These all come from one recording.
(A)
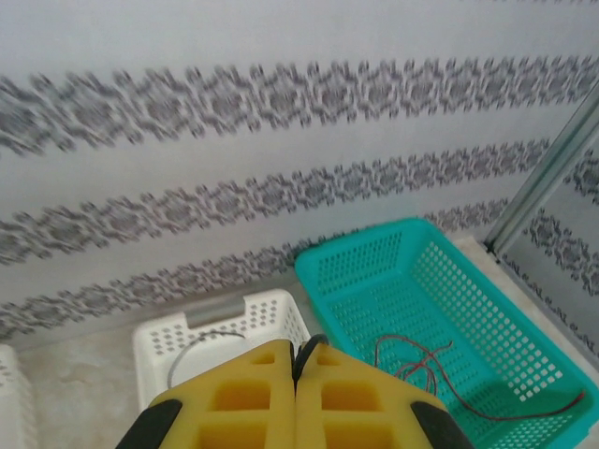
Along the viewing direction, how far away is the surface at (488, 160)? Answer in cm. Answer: Approx. 59.4 centimeters
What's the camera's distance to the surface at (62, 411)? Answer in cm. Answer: Approx. 45.2 centimeters
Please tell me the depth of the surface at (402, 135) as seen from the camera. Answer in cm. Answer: Approx. 48.3 centimeters
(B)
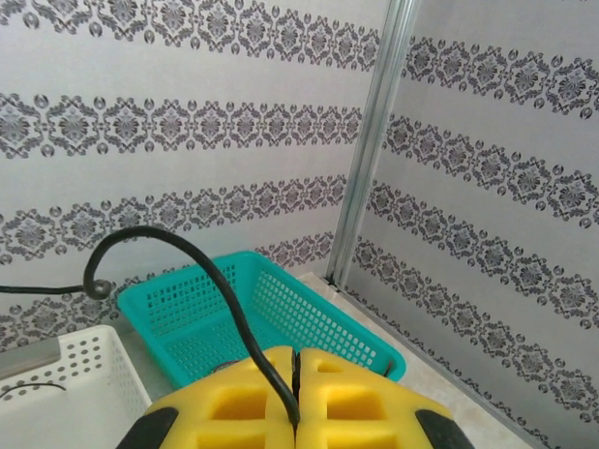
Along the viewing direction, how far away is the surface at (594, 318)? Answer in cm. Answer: Approx. 53.3 centimeters
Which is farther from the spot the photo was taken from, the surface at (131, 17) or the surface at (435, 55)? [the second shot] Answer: The surface at (435, 55)
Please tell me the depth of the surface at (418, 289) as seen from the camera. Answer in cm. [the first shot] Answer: Approx. 64.2 centimeters
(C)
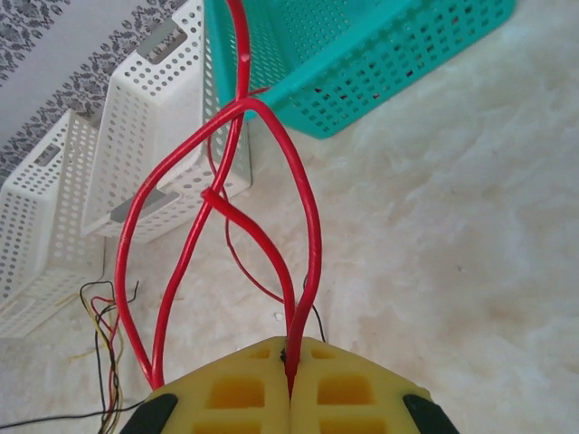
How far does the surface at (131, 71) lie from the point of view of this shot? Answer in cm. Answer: Approx. 55.0 centimeters
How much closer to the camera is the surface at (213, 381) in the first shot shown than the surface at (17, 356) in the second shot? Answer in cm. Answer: 37.4 centimeters
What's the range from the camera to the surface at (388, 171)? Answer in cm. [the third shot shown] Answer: Approx. 29.9 centimeters
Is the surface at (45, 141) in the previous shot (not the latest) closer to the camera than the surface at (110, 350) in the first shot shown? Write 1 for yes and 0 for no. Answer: 1
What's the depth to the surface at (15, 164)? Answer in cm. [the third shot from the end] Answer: Approx. 32.6 centimeters
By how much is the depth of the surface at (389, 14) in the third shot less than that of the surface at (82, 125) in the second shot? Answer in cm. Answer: 23.1 centimeters
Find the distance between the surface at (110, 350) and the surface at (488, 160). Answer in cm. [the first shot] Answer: Approx. 64.6 centimeters
